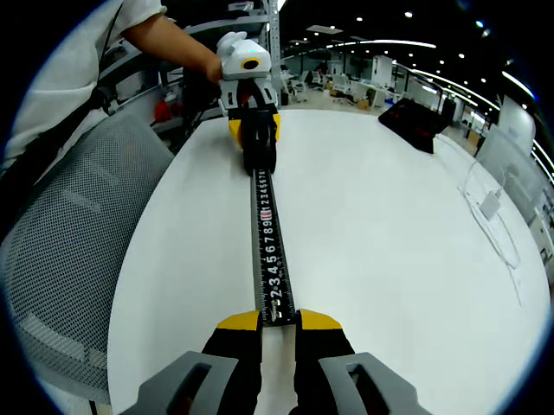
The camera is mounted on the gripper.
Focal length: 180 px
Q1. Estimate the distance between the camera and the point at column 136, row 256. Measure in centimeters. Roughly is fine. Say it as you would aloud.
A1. Fifteen centimetres.

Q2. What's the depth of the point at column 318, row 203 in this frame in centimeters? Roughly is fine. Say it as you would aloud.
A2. Nineteen centimetres.

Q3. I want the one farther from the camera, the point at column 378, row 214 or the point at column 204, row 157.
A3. The point at column 204, row 157.

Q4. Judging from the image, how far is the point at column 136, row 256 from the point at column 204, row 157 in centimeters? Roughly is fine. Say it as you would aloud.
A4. Twenty centimetres.

